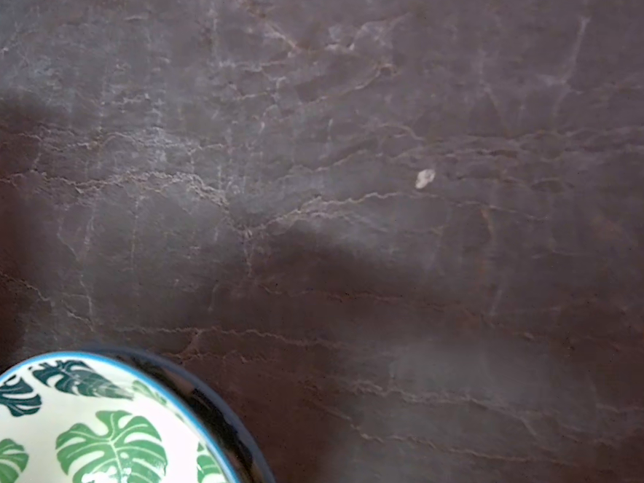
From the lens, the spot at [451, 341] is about 18.2 cm away.
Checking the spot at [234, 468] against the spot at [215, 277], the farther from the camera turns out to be the spot at [215, 277].
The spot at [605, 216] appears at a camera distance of 18.3 cm.
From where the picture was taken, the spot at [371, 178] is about 19.7 cm away.
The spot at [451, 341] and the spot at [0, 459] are 16.3 cm apart.
